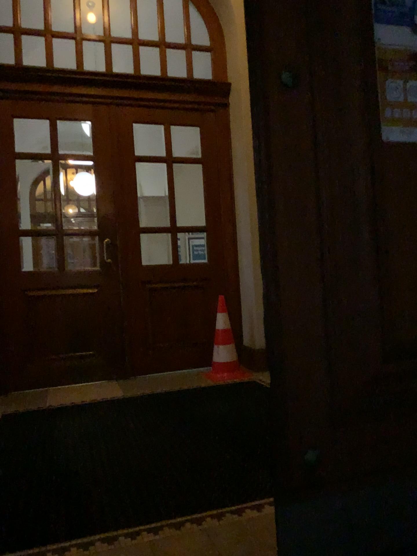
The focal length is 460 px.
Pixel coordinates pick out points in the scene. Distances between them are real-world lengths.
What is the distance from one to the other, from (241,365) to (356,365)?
332cm

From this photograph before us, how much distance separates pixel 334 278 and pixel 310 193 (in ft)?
0.85

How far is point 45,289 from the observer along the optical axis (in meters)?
4.18

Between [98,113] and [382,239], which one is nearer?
[382,239]

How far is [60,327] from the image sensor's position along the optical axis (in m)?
4.22

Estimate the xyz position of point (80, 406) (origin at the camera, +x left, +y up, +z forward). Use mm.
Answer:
(952, -1004, 3443)

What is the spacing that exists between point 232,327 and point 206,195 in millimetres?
1395

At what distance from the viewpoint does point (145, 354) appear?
4445 millimetres

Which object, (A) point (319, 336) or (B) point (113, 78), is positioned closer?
(A) point (319, 336)

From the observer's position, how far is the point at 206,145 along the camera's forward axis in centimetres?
477

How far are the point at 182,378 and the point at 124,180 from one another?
195 centimetres

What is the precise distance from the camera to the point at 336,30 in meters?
1.38

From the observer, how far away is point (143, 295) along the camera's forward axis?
447 cm

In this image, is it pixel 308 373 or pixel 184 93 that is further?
pixel 184 93

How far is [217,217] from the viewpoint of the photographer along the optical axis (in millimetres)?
4688

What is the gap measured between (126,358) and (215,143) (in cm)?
233

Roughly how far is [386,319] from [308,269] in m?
0.29

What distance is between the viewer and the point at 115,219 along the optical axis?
4406 millimetres

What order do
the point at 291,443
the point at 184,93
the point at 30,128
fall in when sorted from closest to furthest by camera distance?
the point at 291,443, the point at 30,128, the point at 184,93

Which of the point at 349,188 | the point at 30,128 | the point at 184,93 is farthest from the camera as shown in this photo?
the point at 184,93

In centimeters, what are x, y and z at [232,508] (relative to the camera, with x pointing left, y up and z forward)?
(-9, -90, 175)

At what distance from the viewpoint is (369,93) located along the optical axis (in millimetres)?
1408

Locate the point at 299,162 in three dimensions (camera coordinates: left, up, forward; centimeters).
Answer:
(-27, 32, 134)
